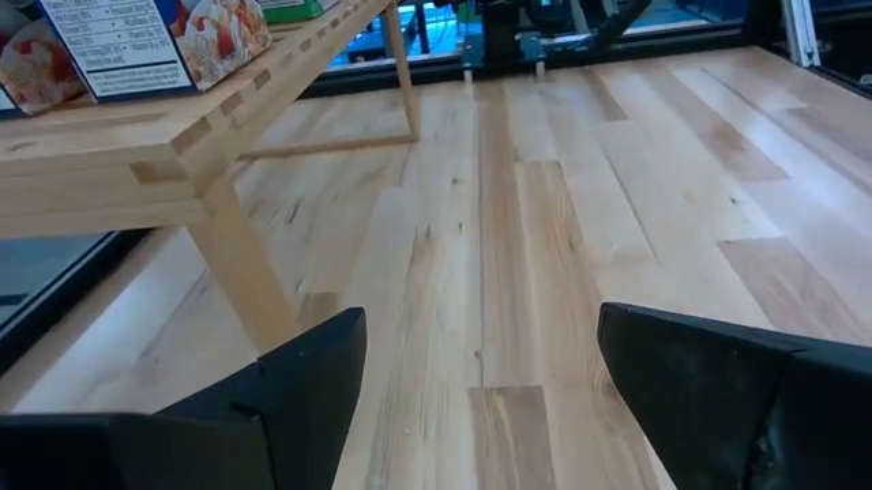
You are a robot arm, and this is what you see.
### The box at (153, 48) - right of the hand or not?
No

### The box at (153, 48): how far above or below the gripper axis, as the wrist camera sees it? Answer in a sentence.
In the gripper's frame, the box at (153, 48) sits relative to its pointing line, up or down, at 2.7 inches up.

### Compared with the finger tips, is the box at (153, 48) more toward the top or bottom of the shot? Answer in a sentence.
The box at (153, 48) is nearer the top of the shot than the finger tips.

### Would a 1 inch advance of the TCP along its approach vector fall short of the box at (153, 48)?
Yes

